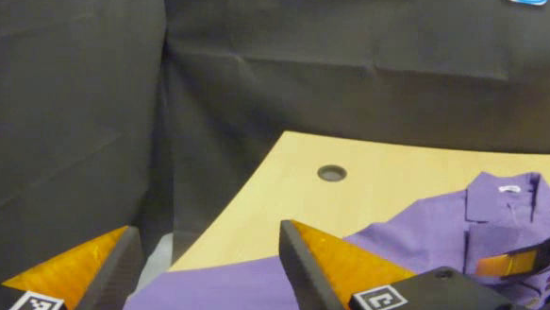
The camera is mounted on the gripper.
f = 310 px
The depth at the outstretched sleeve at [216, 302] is 33.0 cm.
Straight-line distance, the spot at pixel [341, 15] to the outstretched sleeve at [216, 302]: 65.5 cm.
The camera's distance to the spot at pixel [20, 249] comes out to 51.3 cm.
